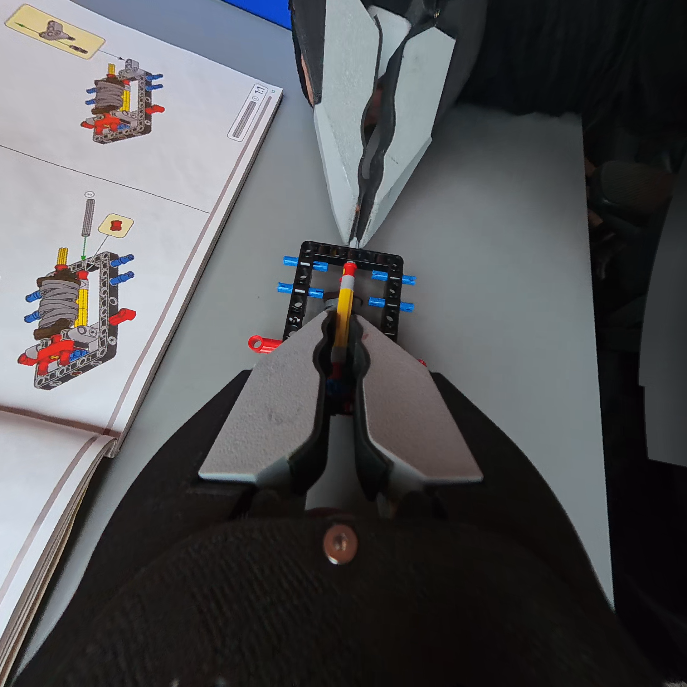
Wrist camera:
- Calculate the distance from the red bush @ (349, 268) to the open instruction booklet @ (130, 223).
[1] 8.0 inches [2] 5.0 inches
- 2
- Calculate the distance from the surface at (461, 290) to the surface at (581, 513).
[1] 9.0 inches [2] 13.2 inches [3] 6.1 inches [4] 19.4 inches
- 3
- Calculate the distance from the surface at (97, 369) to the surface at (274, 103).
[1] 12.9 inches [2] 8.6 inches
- 2
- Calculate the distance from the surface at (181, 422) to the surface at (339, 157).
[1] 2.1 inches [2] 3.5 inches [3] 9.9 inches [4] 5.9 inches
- 4
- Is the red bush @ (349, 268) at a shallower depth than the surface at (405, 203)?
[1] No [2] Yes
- 2
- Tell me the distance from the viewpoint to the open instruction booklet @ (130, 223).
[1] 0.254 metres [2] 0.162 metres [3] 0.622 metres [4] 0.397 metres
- 2
